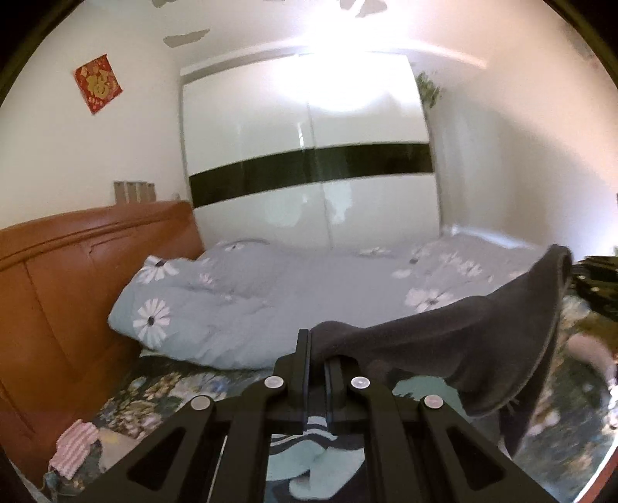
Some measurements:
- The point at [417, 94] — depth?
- 1.50m.
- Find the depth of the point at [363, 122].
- 1.60m.
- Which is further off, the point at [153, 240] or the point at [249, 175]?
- The point at [249, 175].
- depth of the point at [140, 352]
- 0.67m.
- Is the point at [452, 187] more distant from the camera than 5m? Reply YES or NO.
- NO.
